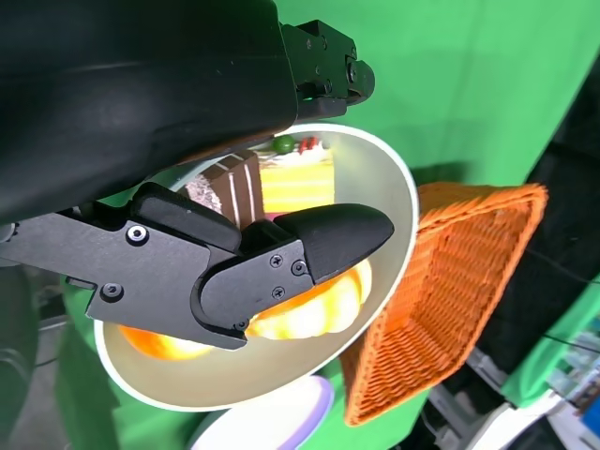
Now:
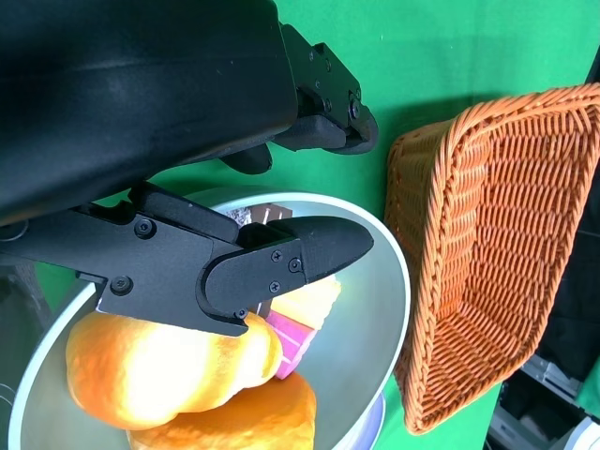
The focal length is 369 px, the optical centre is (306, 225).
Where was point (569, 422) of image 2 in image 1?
[495, 401]
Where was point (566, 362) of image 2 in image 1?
[499, 357]
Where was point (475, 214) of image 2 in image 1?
[430, 254]
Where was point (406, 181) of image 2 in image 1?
hidden
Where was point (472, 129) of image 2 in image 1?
[422, 229]
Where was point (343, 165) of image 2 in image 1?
hidden
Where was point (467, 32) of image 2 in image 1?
[442, 118]
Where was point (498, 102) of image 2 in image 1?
[446, 209]
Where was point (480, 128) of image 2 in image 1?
[429, 228]
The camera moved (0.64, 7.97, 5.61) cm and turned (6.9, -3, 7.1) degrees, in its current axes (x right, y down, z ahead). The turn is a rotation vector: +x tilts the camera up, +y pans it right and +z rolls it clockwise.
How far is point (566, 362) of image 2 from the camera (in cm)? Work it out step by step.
In image 1: (499, 357)
Lens distortion: small
With the camera's turn undone = (499, 357) rotated by (-6.9, 3, -7.1) degrees = (554, 386)
Parallax in y = 386 - 362 = 24 px
Pixels from centre = 386 - 225 = 161 px
Depth = (focal length × move down - pixels from centre × move ahead) / parallax = (369 × 7.97 - 161 × 5.61) / 24 = (2940.93 - 903.21) / 24 = 2037.72 / 24 = 84.9 cm
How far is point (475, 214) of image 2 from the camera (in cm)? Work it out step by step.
In image 1: (430, 254)
Lens distortion: small
With the camera's turn undone = (430, 254) rotated by (-6.9, 3, -7.1) degrees = (459, 283)
Parallax in y = 283 - 214 = 69 px
Pixels from centre = 283 - 225 = 58 px
Depth = (focal length × move down - pixels from centre × move ahead) / parallax = (369 × 7.97 - 58 × 5.61) / 69 = (2940.93 - 325.38) / 69 = 2615.55 / 69 = 37.9 cm
